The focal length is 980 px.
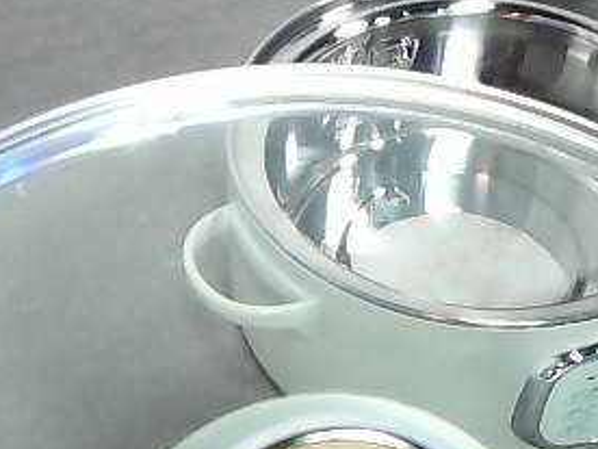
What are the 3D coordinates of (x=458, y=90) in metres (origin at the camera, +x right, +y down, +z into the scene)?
(0.033, -0.027, 0.204)

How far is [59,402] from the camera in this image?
0.519 meters

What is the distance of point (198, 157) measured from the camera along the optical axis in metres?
0.645

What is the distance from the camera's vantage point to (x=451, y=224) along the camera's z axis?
0.571 m

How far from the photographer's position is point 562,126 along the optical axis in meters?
0.200

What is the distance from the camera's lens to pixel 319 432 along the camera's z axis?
11.2 cm

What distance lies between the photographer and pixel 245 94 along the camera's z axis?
0.652 ft

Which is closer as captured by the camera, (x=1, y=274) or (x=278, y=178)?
(x=278, y=178)

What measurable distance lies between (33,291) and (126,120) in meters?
0.402

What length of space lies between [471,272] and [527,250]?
0.037 meters

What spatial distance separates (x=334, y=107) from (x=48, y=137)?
5.7cm

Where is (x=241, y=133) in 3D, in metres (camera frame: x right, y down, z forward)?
(-0.026, -0.041, 0.457)

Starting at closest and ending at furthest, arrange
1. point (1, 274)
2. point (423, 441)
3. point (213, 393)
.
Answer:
point (423, 441) → point (213, 393) → point (1, 274)

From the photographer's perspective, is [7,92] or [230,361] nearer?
[230,361]

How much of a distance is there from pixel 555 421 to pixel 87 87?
42.0 centimetres

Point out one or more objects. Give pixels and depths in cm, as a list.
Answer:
- pot (499, 202): 56.8 cm

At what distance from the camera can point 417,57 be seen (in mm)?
525

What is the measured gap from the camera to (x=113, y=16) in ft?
2.462
